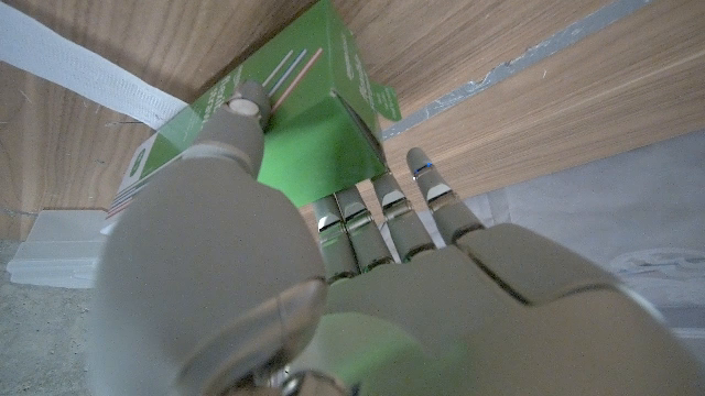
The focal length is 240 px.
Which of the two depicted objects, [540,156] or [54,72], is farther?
[540,156]

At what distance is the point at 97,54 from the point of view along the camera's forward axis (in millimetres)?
175

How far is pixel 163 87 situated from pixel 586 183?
0.522 m

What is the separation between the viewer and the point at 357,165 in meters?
0.125

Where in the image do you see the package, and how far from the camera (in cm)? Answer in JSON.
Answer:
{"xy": [297, 121], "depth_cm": 10.2}

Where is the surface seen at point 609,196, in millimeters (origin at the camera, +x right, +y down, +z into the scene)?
(356, -10, 333)

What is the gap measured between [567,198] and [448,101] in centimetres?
27.1

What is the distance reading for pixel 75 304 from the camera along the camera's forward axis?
22.67 inches

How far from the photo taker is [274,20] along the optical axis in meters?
0.161

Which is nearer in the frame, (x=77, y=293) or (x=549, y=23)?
(x=549, y=23)

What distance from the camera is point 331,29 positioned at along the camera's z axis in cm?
11.5

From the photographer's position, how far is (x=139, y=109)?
22.2 centimetres

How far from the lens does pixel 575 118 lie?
267 mm

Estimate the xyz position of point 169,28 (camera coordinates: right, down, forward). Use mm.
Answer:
(-118, -107, 162)

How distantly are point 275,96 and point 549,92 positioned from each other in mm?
259

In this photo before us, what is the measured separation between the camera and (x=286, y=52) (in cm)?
12.6

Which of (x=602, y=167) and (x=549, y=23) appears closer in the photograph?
(x=549, y=23)

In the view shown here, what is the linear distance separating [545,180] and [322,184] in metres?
0.411
